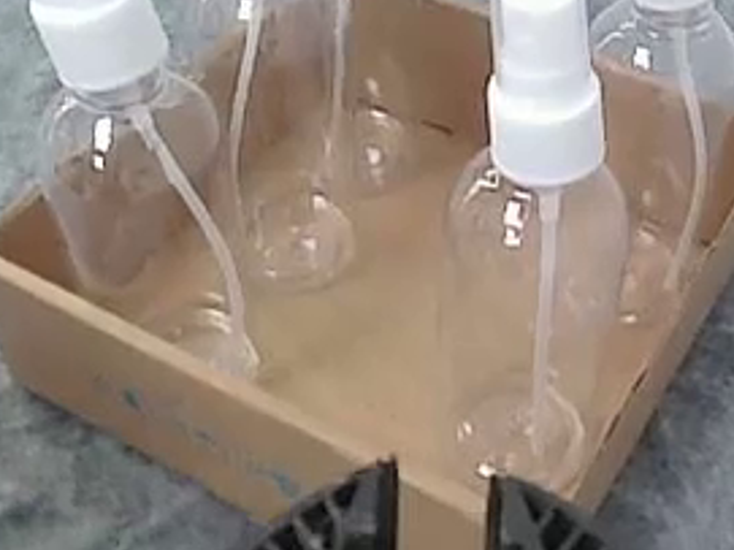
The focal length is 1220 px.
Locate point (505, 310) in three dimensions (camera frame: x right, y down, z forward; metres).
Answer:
(0.031, 0.008, 0.274)

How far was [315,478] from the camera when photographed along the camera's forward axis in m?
0.280

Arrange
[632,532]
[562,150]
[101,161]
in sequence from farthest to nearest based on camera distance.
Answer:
1. [632,532]
2. [101,161]
3. [562,150]

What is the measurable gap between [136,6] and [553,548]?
170 millimetres

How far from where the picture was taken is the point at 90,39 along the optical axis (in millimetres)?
248

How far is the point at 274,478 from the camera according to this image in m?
0.291

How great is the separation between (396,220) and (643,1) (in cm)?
12.4

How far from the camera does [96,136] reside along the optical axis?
269mm

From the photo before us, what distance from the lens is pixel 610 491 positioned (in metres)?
0.316

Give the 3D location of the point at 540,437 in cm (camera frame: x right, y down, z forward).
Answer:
(4.5, 4.3, 31.9)

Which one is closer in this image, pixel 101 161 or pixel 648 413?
pixel 101 161

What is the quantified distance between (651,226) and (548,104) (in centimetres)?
14.6

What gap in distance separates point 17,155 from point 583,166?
225 millimetres

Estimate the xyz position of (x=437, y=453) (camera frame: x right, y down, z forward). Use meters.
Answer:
(0.019, 0.047, 0.324)

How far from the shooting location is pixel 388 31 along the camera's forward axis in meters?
0.388

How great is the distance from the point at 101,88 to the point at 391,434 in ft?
0.405

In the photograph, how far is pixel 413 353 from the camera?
34.7 cm

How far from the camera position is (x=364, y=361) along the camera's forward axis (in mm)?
346

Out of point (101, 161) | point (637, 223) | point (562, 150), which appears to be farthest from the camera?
point (637, 223)

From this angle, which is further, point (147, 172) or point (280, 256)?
point (280, 256)

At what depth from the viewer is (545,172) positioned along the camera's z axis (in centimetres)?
24.0

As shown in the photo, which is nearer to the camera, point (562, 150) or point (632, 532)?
point (562, 150)
